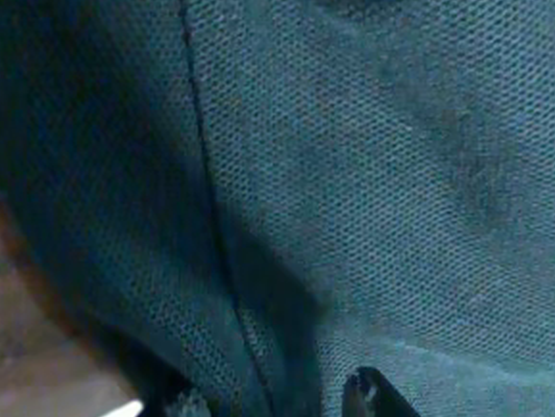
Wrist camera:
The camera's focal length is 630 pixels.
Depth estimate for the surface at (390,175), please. Roughly 9.6 cm
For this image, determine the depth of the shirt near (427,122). Roughly 9.4 cm
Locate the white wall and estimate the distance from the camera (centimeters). This image doesn't seem to have a white wall in it.
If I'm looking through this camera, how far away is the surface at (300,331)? Roughly 9.9 cm
